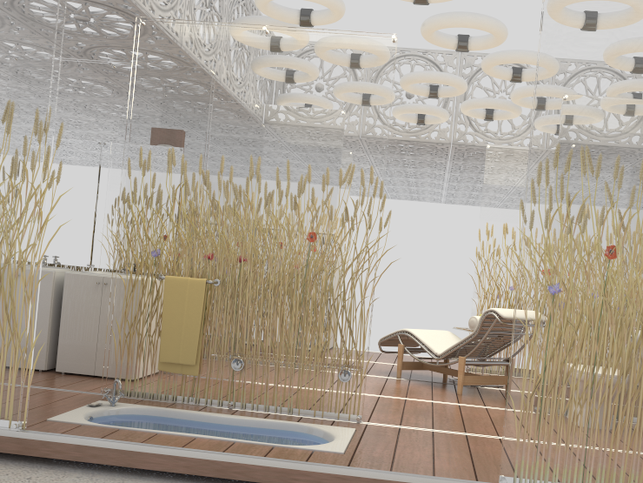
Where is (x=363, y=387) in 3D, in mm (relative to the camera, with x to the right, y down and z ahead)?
(280, 972, 5088)

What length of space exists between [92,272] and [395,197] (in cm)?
1156

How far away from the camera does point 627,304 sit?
369 cm

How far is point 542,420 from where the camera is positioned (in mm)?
3715

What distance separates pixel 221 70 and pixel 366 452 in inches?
108

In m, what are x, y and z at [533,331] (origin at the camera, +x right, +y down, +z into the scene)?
(1.05, 0.44, 3.74)

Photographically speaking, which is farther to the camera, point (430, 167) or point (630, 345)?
point (430, 167)

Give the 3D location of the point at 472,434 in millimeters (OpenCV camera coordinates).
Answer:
(1002, 1283, 5032)

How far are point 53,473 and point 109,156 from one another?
3381 mm

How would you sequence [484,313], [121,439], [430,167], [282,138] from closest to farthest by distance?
[121,439] < [282,138] < [484,313] < [430,167]

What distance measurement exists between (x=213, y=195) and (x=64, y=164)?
210 cm

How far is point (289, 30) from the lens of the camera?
17.3 feet

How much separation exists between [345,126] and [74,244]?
9.34 ft

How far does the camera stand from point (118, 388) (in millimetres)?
4928

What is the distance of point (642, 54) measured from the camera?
374cm

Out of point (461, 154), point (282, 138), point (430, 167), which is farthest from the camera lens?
point (430, 167)

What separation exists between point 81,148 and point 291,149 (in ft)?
7.86

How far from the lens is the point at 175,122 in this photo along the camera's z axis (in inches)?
211

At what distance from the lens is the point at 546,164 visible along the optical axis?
12.4 feet

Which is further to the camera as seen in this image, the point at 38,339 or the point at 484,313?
the point at 484,313

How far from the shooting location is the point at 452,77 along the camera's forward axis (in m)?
7.82

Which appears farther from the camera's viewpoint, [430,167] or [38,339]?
[430,167]

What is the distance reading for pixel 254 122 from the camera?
17.3 ft
